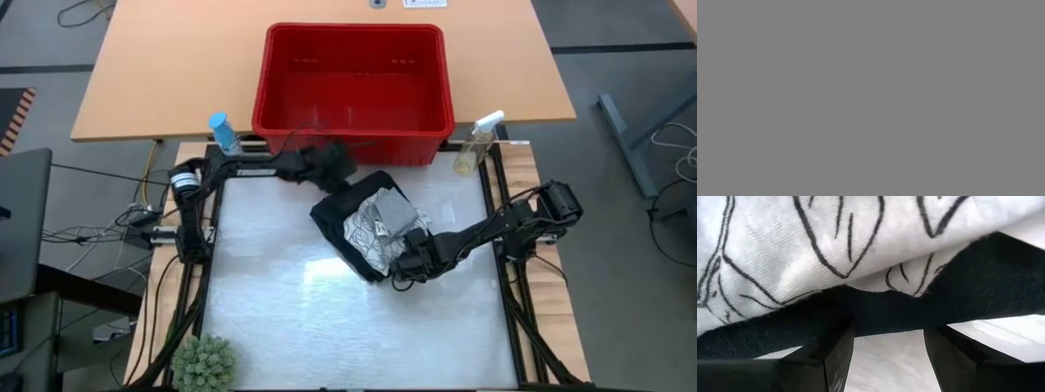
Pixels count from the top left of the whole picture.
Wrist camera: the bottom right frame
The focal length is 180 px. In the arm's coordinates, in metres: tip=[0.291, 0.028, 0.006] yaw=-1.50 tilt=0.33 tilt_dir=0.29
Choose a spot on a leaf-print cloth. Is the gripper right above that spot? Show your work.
Leaf-print cloth: pixel (833, 245)
Where the gripper would land: (887, 324)
Offset right in the image ≈ -0.020 m
Offset up in the image ≈ 0.039 m
Image right, in the arm's axes = (cos(yaw), sin(yaw)) = (cos(-1.50), sin(-1.50)) = (0.071, -0.997)
Image up, in the arm's axes = (-sin(yaw), cos(yaw)) = (0.997, 0.071)
Move = offset right × image right + offset up × image up = -0.020 × (0.071, -0.997) + 0.039 × (0.997, 0.071) = (0.037, 0.023) m
New position = tip + move = (0.291, 0.028) + (0.037, 0.023) = (0.328, 0.051) m
Distance to move = √(0.037² + 0.023²) = 0.044 m
Lined up (within 0.02 m)? 0.044 ≥ 0.02, so no
